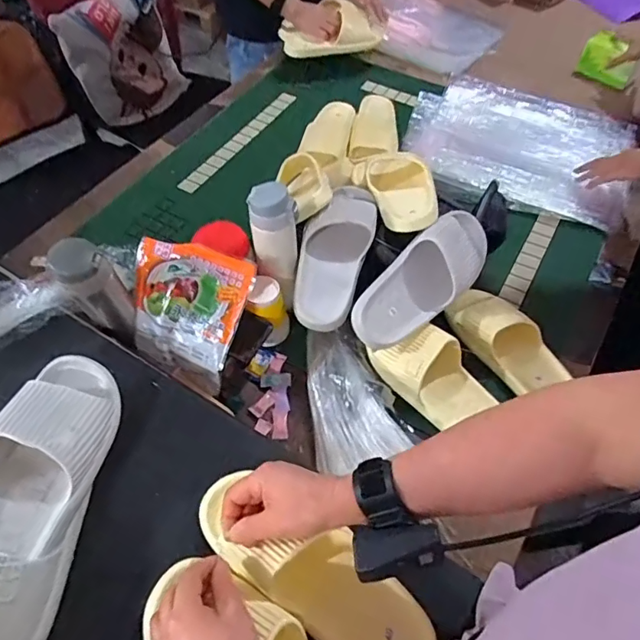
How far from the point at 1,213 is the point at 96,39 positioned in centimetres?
54.6

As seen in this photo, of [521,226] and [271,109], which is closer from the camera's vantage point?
[521,226]

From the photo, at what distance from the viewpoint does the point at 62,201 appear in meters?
1.435

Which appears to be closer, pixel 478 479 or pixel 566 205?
pixel 478 479

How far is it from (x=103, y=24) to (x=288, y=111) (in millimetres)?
653

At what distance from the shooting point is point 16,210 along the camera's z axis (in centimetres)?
137.3

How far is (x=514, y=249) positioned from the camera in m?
0.927

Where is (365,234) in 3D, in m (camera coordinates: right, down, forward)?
(0.068, -0.128, 0.758)

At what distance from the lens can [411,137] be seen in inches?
43.50

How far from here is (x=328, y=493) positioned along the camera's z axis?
1.459 ft

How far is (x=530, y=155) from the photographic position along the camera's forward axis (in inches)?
42.52

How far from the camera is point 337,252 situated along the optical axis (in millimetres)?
783

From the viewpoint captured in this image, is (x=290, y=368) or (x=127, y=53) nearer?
(x=290, y=368)

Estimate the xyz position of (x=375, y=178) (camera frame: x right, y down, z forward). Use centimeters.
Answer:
(10.0, -25.4, 91.1)

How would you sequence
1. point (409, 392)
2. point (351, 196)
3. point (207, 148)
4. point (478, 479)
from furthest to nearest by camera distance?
point (207, 148)
point (351, 196)
point (409, 392)
point (478, 479)

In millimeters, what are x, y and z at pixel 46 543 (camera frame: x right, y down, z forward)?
(-271, 221, 501)

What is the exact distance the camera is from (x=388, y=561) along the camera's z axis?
0.398 m

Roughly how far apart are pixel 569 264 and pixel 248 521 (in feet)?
2.454

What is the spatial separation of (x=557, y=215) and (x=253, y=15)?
852 millimetres

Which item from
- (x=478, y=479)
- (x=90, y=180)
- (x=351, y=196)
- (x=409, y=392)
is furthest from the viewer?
(x=90, y=180)

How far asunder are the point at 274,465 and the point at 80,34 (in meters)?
1.412

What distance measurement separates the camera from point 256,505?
489mm

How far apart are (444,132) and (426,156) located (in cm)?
10.2
